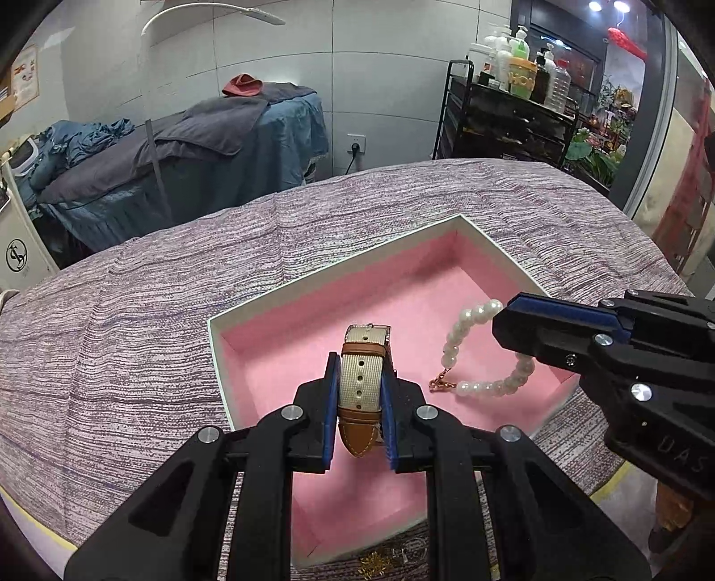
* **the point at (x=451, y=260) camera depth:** 22.6 centimeters.
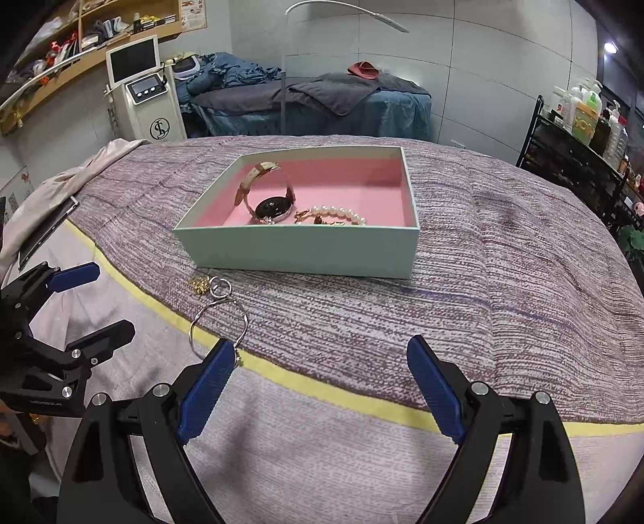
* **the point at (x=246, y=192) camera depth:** 22.2 centimeters.
